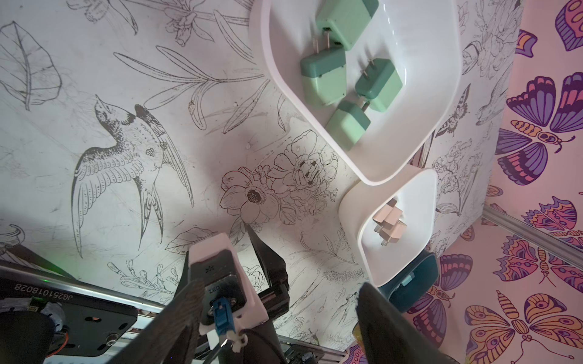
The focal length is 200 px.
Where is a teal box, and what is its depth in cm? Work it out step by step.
Location: (349, 123)
Edge pixels: (334, 113), (361, 136)
Size in the image = √((361 − 334)² + (136 − 113)²) = 35 px
Physical size ≈ 4.5 cm
Depth = focal length × physical size / size in the image = 200 × 4.5 / 35 = 25.7 cm
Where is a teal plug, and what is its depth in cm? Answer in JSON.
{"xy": [379, 84], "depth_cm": 23.8}
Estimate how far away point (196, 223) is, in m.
0.24
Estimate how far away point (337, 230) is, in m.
0.39
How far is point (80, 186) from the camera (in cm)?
17.7
